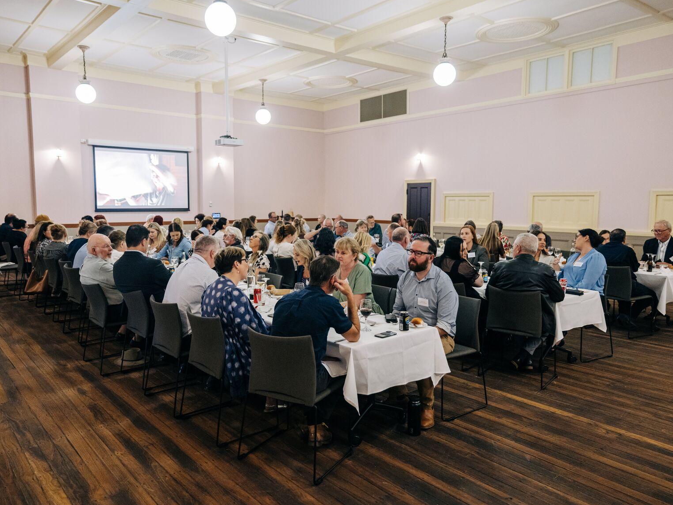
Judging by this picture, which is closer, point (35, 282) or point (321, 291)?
point (321, 291)

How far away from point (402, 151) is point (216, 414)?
1018 cm

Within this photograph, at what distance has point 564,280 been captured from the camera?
4863mm

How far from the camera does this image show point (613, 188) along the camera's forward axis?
9.18 meters

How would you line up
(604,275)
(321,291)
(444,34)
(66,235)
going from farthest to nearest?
(444,34) → (66,235) → (604,275) → (321,291)

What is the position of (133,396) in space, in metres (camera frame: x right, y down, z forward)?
(-1.77, 1.26, 4.27)

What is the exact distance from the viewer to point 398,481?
296cm

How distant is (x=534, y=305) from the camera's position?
13.9ft

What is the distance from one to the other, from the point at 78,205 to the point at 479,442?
34.6 feet

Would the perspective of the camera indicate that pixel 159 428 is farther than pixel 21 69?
No

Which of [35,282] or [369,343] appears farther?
[35,282]

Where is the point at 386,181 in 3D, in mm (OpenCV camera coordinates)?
(1371, -1968, 13524)

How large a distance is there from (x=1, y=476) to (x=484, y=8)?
769 centimetres

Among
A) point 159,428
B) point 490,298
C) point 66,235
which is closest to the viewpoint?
point 159,428

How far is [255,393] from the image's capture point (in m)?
3.09

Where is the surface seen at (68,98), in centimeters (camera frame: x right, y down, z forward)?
(-588, -338, 1080)

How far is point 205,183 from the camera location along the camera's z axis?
12816 mm

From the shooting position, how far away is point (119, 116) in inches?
460

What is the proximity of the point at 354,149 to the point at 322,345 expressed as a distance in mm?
11911

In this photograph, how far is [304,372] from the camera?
281 centimetres

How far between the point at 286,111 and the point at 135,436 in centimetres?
1217

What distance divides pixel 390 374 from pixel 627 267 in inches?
162

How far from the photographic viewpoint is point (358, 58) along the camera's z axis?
9.68 m
